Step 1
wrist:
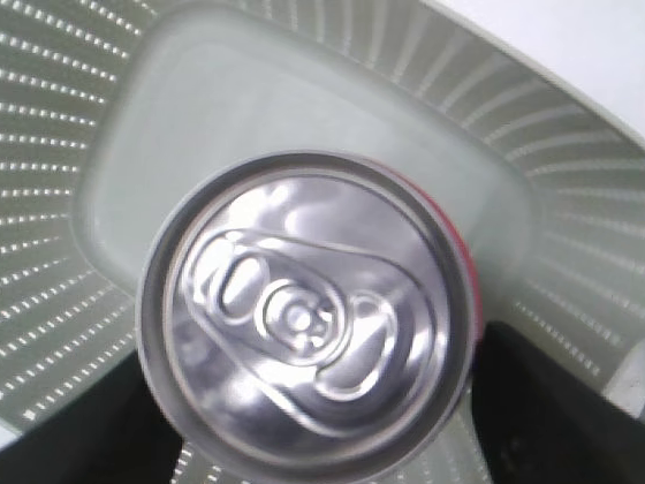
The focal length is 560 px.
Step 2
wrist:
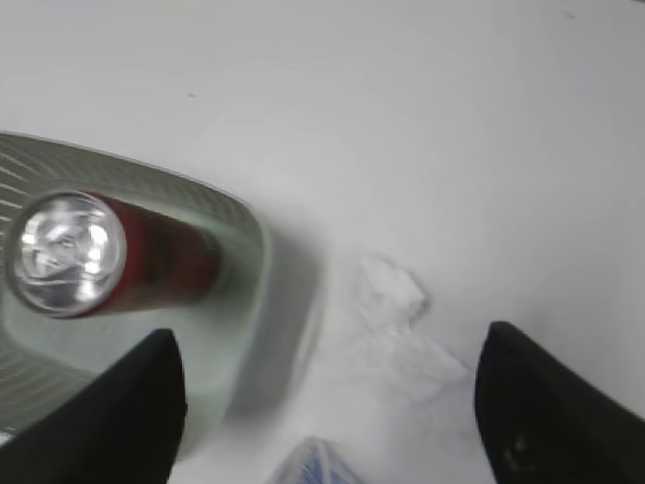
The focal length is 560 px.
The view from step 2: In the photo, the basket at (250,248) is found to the left of the gripper.
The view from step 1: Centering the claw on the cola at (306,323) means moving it 5 mm to the left and 23 mm up.
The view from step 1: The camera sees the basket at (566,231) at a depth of 200 mm.
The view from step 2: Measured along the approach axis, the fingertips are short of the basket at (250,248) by 239 mm.
